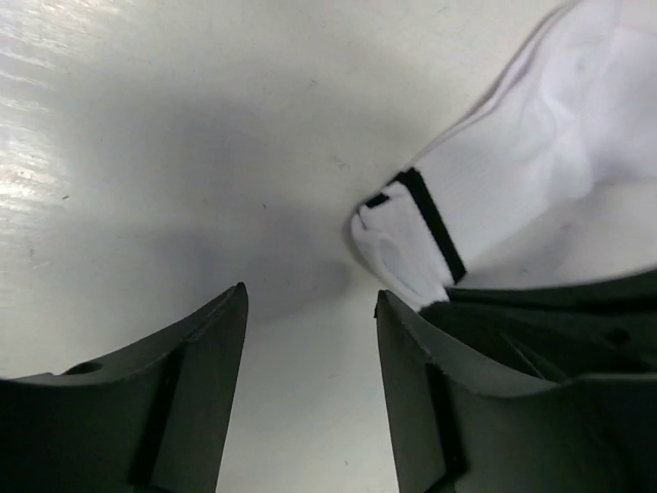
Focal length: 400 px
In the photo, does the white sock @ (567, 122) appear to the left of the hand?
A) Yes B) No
B

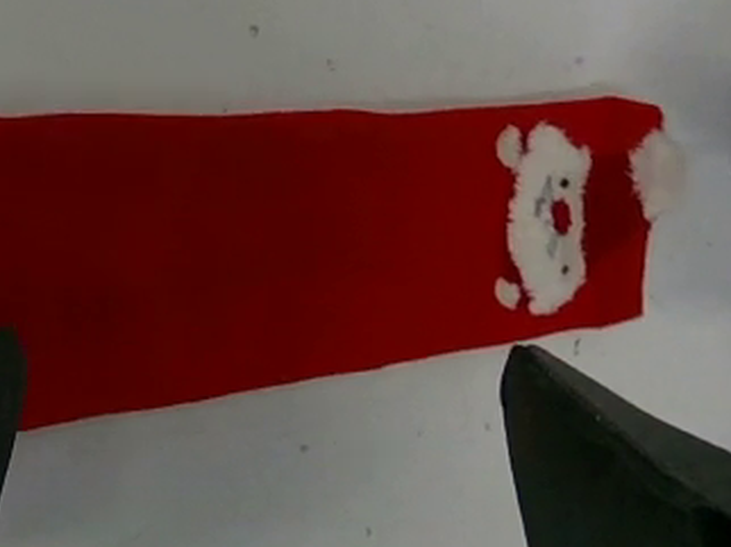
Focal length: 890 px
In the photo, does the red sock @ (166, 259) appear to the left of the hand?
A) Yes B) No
A

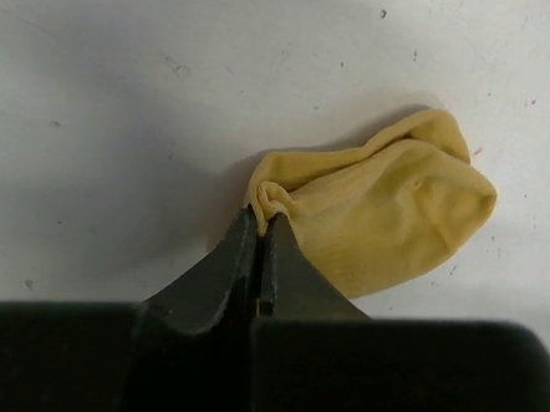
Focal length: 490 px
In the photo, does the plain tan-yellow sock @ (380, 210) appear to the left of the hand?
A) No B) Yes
A

